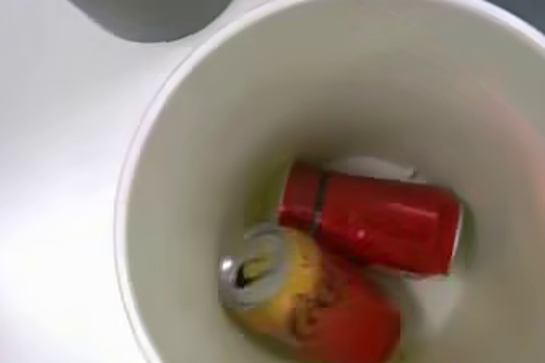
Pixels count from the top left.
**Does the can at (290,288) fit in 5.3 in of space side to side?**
Yes

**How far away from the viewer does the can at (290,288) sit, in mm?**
Around 370 mm.

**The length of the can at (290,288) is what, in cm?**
Estimated 12.3 cm.

